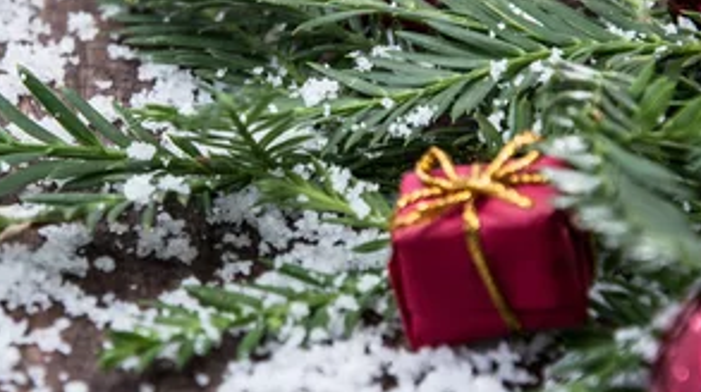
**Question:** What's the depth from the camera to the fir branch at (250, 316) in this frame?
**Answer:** 346 millimetres

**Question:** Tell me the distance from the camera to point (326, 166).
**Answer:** 365 millimetres

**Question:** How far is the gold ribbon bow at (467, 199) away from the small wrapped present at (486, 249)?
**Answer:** 8 millimetres

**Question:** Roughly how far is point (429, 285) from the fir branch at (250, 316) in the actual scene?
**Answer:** 28 millimetres

